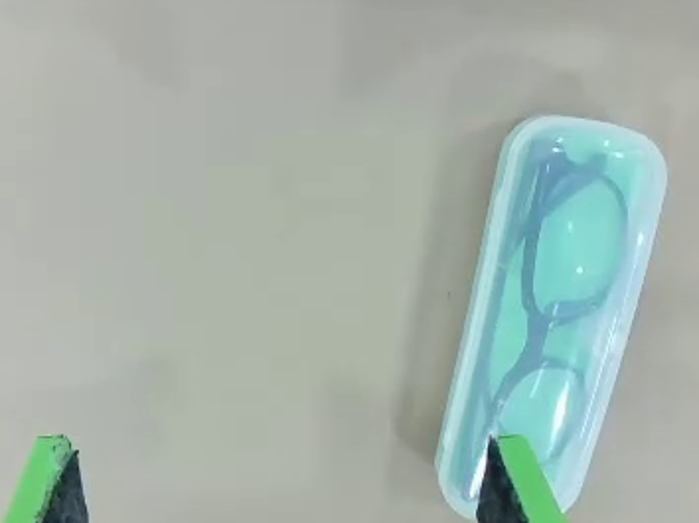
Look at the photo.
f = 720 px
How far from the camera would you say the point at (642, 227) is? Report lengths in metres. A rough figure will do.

That's 0.26 metres.

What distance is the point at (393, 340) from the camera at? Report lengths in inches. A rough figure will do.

Close to 11 inches.

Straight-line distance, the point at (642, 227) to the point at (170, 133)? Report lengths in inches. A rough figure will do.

Somewhere around 7 inches.

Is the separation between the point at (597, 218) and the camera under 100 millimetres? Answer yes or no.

No.

